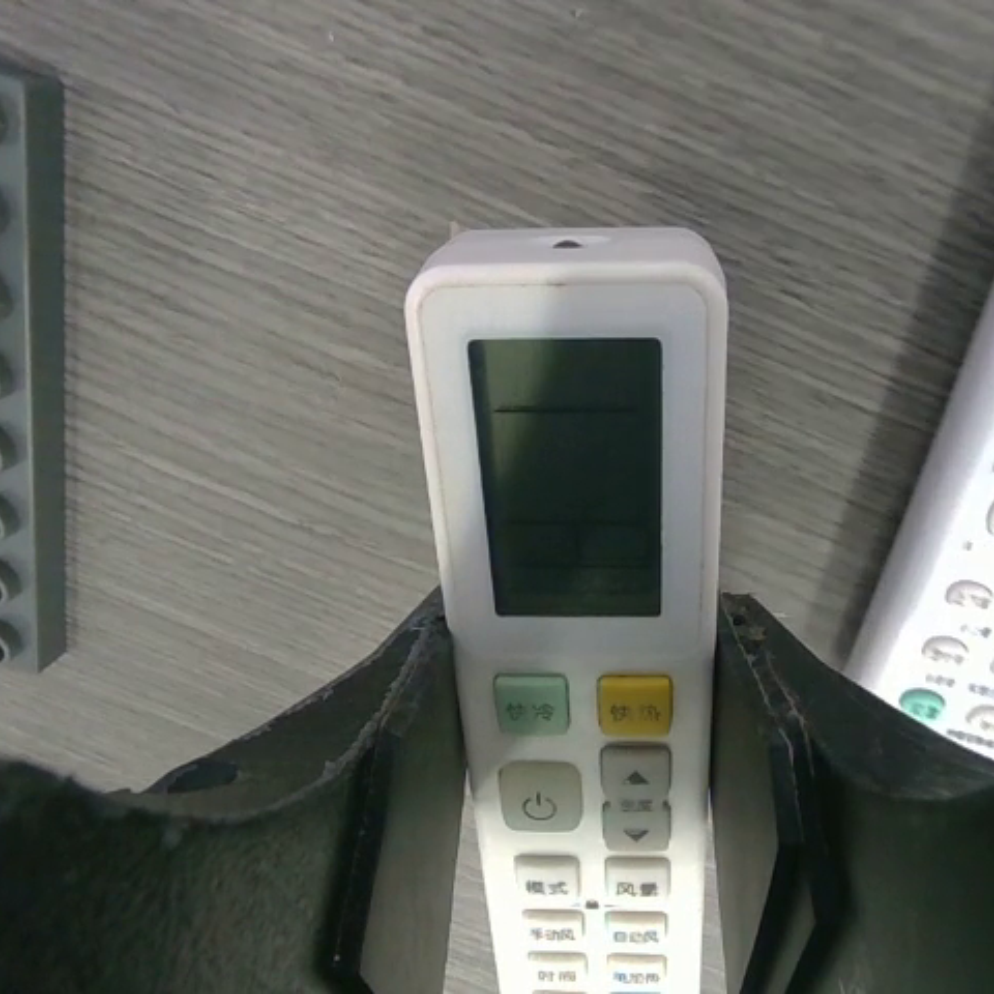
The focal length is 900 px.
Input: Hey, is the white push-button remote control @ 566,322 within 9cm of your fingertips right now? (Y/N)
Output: Y
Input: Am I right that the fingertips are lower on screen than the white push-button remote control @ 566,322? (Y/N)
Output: Y
